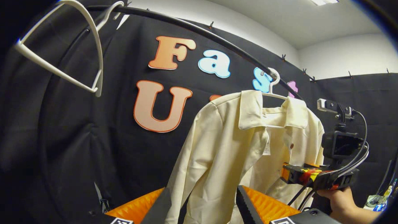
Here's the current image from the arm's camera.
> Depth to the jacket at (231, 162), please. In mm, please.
In this image, the depth of the jacket at (231, 162) is roughly 339 mm.
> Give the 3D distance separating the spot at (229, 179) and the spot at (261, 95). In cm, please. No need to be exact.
A string stretched from the spot at (229, 179) to the spot at (261, 95) would measure 27 cm.
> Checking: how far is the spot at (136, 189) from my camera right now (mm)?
The depth of the spot at (136, 189) is 714 mm.
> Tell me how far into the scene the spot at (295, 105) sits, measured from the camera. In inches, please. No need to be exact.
Measured from the camera, the spot at (295, 105) is 13 in away.
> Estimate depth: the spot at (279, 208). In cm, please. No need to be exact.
From where the picture was taken, the spot at (279, 208) is about 8 cm away.
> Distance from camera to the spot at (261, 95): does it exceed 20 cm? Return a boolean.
True
